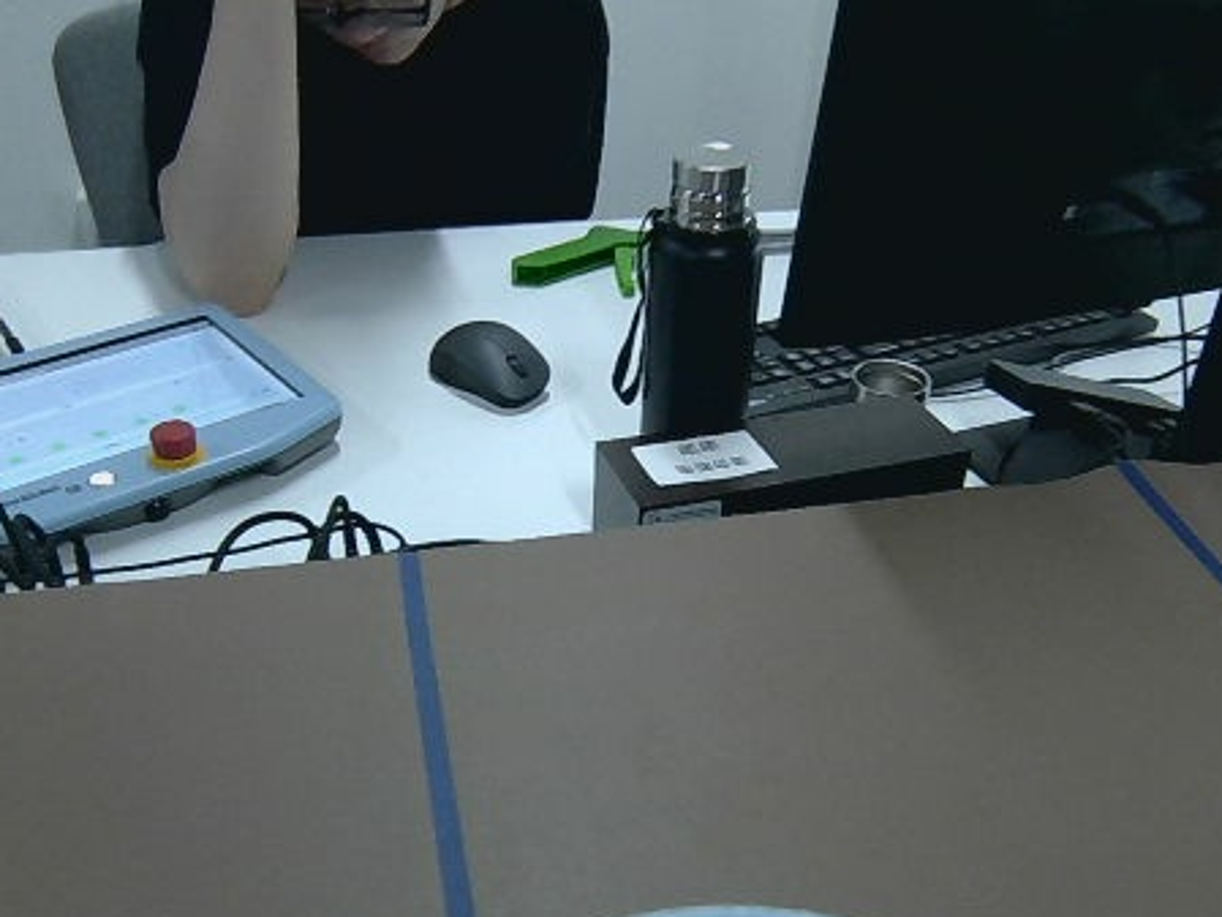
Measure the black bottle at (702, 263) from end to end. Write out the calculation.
True span ≈ 15.8 cm
Endpoints: (696, 433), (707, 144)
Span in the image = √((707 − 696)² + (433 − 144)²) = 289 px
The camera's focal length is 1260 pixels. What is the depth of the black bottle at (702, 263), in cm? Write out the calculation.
Distance from the camera = focal length × true span / span in the image = 1260 × 15.8 / 289 = 68.9 cm
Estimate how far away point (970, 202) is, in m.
0.735
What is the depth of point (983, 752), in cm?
50.0
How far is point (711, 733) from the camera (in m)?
0.502
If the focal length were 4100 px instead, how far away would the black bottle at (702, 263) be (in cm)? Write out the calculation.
Distance from the camera = focal length × true span / span in the image = 4100 × 15.8 / 289 = 224.2 cm
